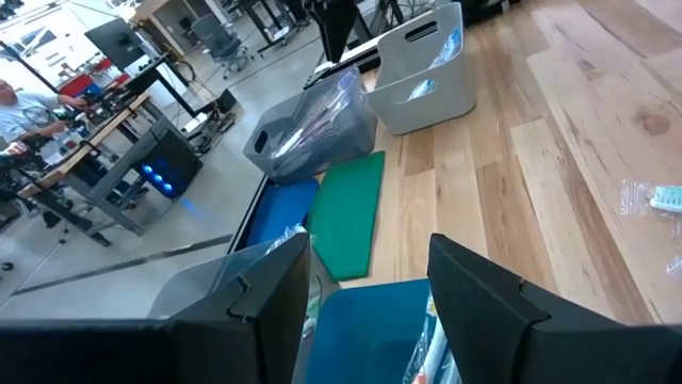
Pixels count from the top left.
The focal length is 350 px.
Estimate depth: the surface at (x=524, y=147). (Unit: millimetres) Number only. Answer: 361
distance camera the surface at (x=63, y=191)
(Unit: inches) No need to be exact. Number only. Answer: 129
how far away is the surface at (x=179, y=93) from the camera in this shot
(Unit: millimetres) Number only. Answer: 4119
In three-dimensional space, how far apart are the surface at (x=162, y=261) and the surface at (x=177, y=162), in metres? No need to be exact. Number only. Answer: 1.21
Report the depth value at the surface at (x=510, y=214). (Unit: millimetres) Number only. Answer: 313
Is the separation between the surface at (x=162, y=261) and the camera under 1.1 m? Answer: no
